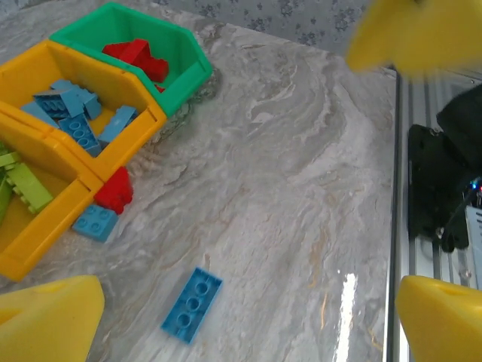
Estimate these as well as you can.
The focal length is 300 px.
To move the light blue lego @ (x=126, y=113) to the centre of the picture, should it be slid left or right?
right
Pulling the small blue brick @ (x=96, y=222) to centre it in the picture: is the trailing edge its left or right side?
left
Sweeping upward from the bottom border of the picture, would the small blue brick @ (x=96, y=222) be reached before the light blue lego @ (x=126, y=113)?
yes
